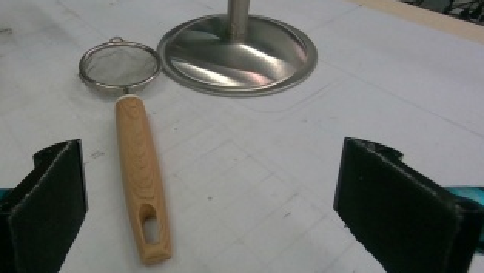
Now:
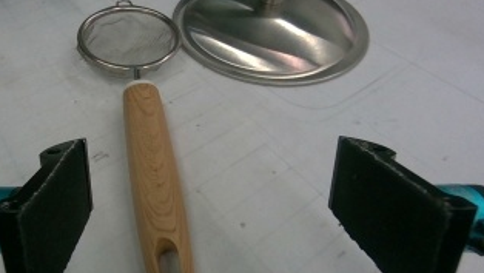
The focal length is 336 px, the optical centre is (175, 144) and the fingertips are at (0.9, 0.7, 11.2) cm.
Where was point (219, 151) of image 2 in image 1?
[193, 146]
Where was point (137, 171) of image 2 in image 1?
[125, 159]
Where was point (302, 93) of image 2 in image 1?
[261, 101]
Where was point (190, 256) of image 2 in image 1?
[166, 219]
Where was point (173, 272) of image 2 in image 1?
[153, 231]
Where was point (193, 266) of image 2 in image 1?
[169, 226]
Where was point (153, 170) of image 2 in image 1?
[137, 157]
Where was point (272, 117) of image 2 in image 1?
[235, 120]
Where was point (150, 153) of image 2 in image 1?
[135, 145]
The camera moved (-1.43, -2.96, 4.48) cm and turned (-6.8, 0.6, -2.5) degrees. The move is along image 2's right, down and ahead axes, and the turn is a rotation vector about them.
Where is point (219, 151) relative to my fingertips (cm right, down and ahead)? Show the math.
Same point in image 1: (193, 146)
Lens distortion: small
With the camera's turn undone = (193, 146) rotated by (6.8, -0.6, 2.5) degrees = (190, 107)
Parallax in y = 107 - 151 = -44 px
Pixels from centre = 107 - 144 = -37 px
Depth = (focal length * move down - pixels from centre * move ahead) / parallax = (336 * (-2.96) - (-37) * 4.48) / (-44) = (-994.56 - (-165.76)) / (-44) = -828.8 / (-44) = 18.8 cm
Right of the camera = (x - centre x) * depth / focal length = (219 - 175) * 18.8 / 336 = 2.5 cm
Down from the camera = (y - centre y) * depth / focal length = (151 - 144) * 18.8 / 336 = 0.4 cm
From the fingertips = (right, down, depth) - fingertips = (2.5, 0.4, 18.8) - (0.9, 0.7, 11.2) = (1.6, -0.3, 7.6) cm
Is that point where the fingertips would close? no
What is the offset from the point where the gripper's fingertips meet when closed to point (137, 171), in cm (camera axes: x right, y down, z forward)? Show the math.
Same point in image 1: (125, 159)
Lens distortion: small
With the camera's turn undone = (125, 159) rotated by (6.8, -0.6, 2.5) degrees = (122, 117)
Parallax in y = 117 - 171 = -54 px
Pixels from centre = 117 - 144 = -27 px
Depth = (focal length * move down - pixels from centre * move ahead) / parallax = (336 * (-2.96) - (-27) * 4.48) / (-54) = (-994.56 - (-120.96)) / (-54) = -873.6 / (-54) = 16.2 cm
Right of the camera = (x - centre x) * depth / focal length = (137 - 175) * 16.2 / 336 = -1.8 cm
Down from the camera = (y - centre y) * depth / focal length = (171 - 144) * 16.2 / 336 = 1.3 cm
From the fingertips = (right, down, depth) - fingertips = (-1.8, 1.3, 16.2) - (0.9, 0.7, 11.2) = (-2.7, 0.6, 5.0) cm
Is that point where the fingertips would close? no
